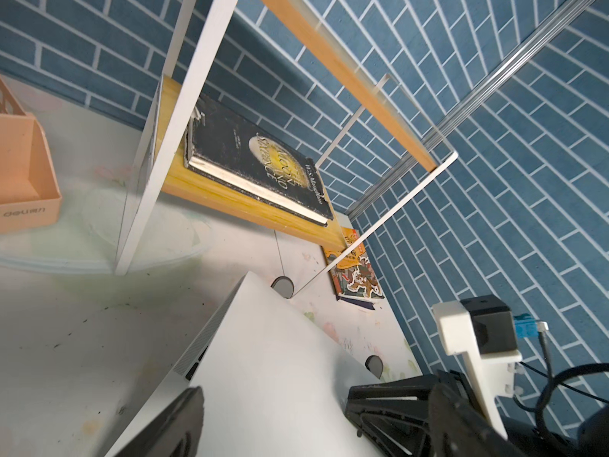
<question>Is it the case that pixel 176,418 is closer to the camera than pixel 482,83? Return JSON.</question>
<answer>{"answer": true}</answer>
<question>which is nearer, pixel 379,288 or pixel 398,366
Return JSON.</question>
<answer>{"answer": "pixel 398,366"}</answer>
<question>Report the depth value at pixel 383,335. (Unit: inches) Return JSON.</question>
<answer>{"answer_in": 25.7}</answer>
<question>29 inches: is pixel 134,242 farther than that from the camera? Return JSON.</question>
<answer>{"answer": false}</answer>
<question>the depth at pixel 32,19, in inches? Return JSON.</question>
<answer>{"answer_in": 15.1}</answer>
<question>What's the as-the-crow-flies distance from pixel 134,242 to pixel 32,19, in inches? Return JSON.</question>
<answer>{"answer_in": 13.7}</answer>
